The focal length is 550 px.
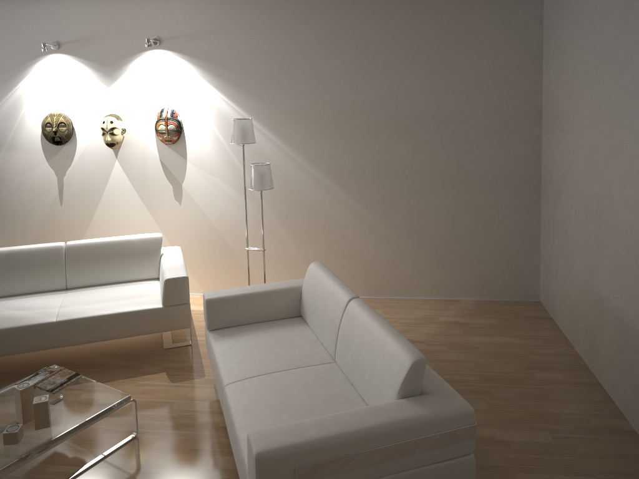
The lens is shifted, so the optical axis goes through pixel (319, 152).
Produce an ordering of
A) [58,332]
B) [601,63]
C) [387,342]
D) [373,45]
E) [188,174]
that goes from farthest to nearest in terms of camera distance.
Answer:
[188,174], [373,45], [58,332], [601,63], [387,342]

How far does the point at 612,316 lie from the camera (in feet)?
10.5

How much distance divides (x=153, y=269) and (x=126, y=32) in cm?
216

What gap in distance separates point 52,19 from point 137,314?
291cm

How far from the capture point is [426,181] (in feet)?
15.6

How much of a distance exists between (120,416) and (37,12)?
12.1ft

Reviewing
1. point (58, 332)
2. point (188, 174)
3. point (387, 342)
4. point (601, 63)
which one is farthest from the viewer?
point (188, 174)

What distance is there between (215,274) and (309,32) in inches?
94.0

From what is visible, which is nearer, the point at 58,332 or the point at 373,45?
the point at 58,332

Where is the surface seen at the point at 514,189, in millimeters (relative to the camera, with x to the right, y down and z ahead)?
(1670, 324, 4680)

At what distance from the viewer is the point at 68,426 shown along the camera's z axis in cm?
267

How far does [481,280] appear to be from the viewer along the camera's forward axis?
4796 mm

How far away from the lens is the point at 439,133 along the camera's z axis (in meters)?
4.71

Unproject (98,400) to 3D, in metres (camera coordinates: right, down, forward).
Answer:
(-1.17, 1.32, 2.90)

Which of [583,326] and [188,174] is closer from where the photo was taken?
[583,326]

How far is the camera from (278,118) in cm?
487

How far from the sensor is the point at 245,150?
4.94 meters

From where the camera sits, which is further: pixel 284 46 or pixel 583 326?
pixel 284 46

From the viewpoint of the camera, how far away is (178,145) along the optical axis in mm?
5015

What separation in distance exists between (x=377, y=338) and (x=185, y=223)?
2974mm

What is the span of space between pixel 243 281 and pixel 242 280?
0.04 ft

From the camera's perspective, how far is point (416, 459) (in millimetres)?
2113

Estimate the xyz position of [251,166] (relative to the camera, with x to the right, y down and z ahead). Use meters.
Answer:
(-0.54, 0.11, 4.30)
